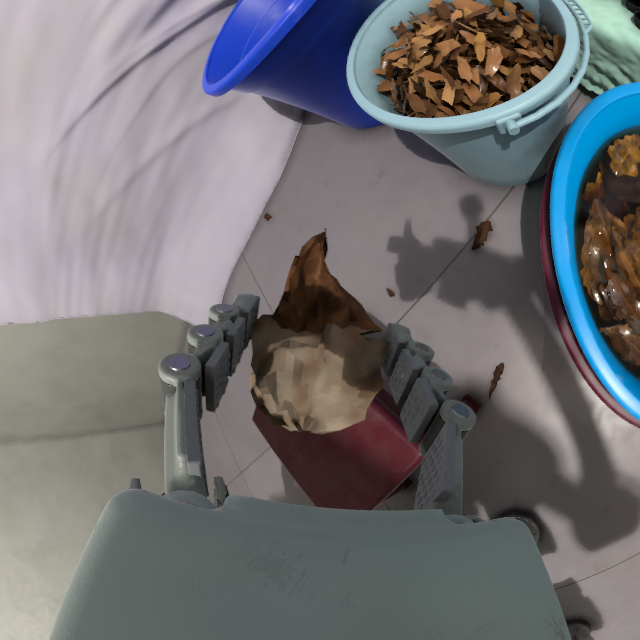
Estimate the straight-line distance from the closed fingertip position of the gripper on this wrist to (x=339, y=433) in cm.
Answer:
22.1

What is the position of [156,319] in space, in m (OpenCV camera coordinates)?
(-0.730, -0.002, 1.131)

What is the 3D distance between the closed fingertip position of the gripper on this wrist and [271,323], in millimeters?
28

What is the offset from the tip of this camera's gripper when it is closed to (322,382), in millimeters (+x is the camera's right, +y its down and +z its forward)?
(1, 26, 12)

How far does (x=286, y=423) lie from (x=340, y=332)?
0.227 feet

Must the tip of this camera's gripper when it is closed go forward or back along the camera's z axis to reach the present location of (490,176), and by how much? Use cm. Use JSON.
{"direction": "forward", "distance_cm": 14.3}

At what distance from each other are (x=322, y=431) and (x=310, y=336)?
0.195ft

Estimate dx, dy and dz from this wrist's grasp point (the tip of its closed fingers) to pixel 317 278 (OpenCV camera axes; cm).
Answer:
(-0.2, -3.5, 1.9)

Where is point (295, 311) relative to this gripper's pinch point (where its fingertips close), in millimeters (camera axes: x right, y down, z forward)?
(-15, -15, 13)

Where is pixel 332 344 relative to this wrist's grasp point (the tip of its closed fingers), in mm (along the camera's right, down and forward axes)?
(6, 3, 0)

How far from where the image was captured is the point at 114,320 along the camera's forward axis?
99.2 centimetres

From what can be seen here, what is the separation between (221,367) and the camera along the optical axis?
3.85 inches

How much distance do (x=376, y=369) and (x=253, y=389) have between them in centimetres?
7.0

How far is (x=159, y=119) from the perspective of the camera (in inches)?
19.53

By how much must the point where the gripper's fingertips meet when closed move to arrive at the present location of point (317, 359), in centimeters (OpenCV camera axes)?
(-0.2, 1.3, 1.4)

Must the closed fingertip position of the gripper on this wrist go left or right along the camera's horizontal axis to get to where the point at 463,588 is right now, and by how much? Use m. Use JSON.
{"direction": "right", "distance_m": 0.022}

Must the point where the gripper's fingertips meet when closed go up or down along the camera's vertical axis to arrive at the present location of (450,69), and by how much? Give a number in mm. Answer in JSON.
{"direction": "up", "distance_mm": 258}

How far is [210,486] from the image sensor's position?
49.08 inches

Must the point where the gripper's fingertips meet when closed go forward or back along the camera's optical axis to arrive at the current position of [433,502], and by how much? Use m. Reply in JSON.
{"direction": "back", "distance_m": 0.085}

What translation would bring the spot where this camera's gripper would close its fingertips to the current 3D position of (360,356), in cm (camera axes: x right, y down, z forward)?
(2.1, 0.9, -0.1)
